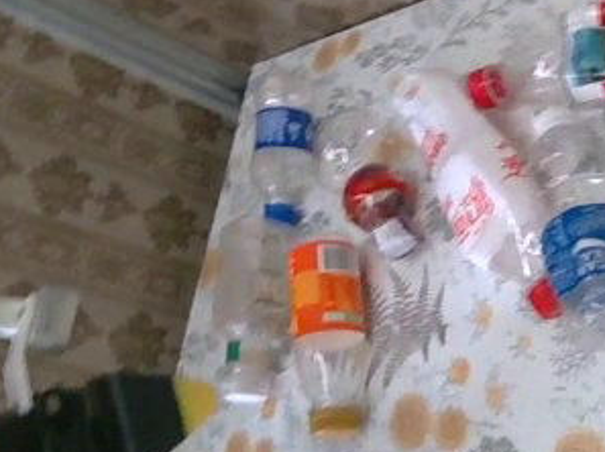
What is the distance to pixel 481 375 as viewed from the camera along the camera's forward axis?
55.7 cm

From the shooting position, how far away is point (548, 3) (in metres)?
0.61

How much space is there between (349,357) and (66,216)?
0.40 m

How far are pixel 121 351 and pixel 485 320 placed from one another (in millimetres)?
488

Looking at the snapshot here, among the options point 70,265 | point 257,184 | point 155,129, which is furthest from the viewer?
point 155,129

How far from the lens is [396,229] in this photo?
2.031ft

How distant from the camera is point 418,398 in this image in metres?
0.60

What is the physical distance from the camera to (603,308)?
1.428 ft

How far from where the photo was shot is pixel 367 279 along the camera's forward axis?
68.2cm

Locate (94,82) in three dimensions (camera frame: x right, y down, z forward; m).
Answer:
(-0.236, -0.165, 0.921)

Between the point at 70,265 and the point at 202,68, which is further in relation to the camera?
the point at 202,68

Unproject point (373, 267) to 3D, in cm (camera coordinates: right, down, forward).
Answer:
(6.1, 3.5, 68.1)

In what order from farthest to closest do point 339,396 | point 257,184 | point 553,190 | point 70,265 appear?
point 70,265 > point 257,184 > point 339,396 > point 553,190

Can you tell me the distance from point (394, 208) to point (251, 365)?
0.20 metres

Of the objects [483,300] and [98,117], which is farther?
[98,117]

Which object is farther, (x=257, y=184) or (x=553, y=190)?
(x=257, y=184)

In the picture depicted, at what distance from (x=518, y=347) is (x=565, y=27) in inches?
8.87

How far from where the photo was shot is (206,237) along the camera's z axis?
1.00m

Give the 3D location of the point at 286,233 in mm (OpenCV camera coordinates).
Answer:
(-14, 6, 771)

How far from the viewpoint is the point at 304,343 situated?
0.64 metres

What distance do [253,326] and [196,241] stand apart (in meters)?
0.28

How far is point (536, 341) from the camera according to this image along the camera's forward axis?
529 millimetres

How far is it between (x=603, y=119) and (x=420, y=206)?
0.18 meters
